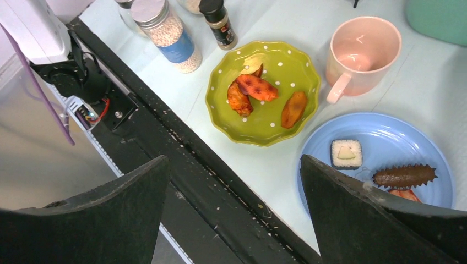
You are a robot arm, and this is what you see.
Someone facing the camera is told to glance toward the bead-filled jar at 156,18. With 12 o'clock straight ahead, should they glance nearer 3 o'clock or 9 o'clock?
3 o'clock
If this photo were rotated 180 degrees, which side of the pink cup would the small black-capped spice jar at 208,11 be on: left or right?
Right
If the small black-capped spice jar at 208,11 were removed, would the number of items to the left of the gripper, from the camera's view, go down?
Yes
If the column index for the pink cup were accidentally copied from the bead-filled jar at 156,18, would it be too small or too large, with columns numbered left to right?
Too small
